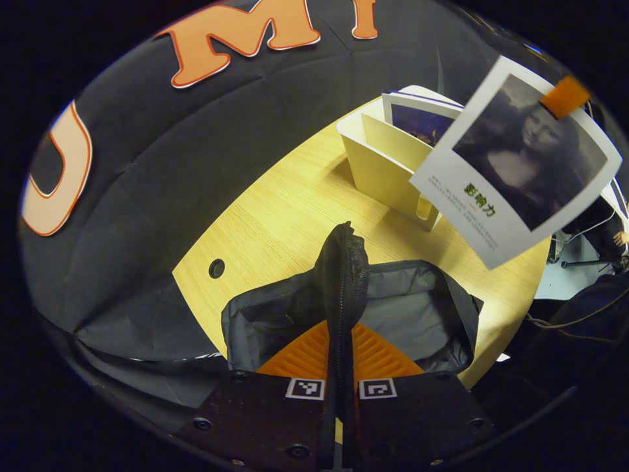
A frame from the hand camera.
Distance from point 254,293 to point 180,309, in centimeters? Close to 45.7 cm.
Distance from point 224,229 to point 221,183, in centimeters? Close to 14.4 cm.
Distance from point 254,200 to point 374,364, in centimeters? Close to 56.3 cm.
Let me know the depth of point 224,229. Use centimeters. It's 55.8 cm away.
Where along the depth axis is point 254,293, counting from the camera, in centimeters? Close to 36.7 cm.
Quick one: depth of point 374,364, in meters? 0.082 m.
